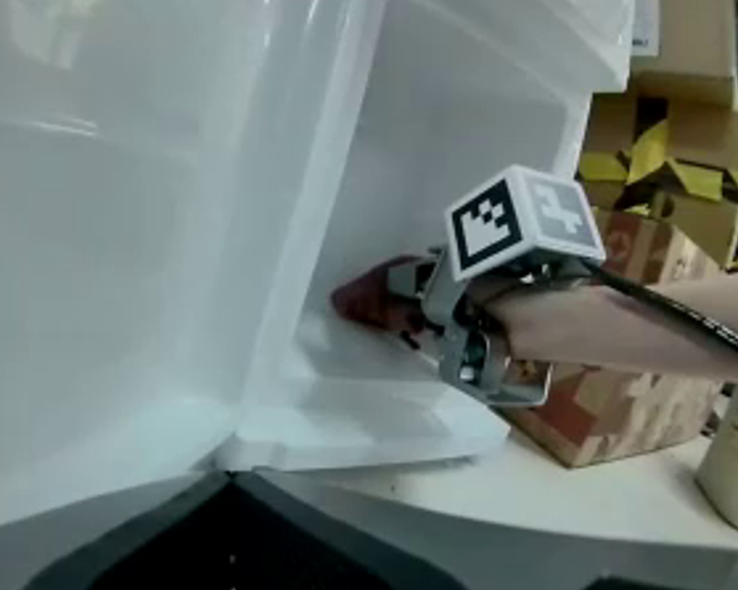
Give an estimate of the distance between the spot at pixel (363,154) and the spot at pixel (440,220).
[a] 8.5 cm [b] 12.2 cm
[b]

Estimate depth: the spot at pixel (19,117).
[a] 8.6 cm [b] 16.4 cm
[a]

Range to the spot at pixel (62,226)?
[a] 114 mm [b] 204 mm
[a]

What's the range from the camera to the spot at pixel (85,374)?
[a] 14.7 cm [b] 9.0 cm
[a]

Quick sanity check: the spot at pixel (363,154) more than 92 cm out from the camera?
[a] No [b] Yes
[a]

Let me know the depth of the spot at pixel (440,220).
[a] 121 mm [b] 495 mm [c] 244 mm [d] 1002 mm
[b]

